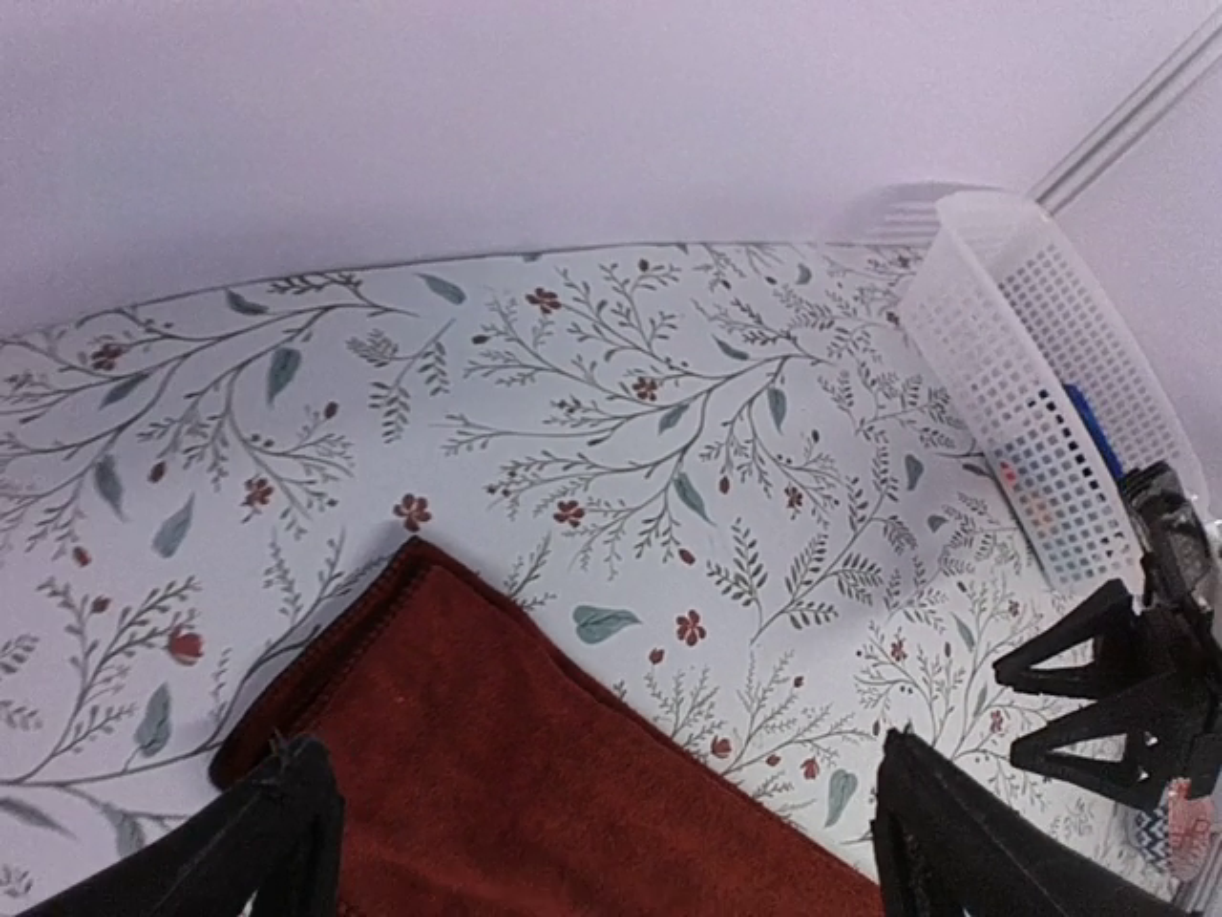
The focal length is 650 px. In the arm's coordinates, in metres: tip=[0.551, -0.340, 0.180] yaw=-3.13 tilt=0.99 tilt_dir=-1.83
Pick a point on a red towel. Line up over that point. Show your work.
Red towel: pixel (506, 791)
Going straight down, the gripper lands at: (450, 766)
Offset right in the image ≈ 0.023 m
Offset up in the image ≈ -0.009 m
Image right, in the arm's axes = (cos(yaw), sin(yaw)) = (cos(-3.13), sin(-3.13)) = (-1.000, -0.012)
Image up, in the arm's axes = (-sin(yaw), cos(yaw)) = (0.012, -1.000)
Move = offset right × image right + offset up × image up = 0.023 × (-1.000, -0.012) + (-0.009) × (0.012, -1.000) = (-0.023, 0.009) m
Target = tip + move = (0.551, -0.340) + (-0.023, 0.009) = (0.528, -0.331) m
Length of the move = √((-0.023)² + 0.009²) = 0.025 m
Already lined up (within 0.02 m)? 0.025 ≥ 0.02, so no
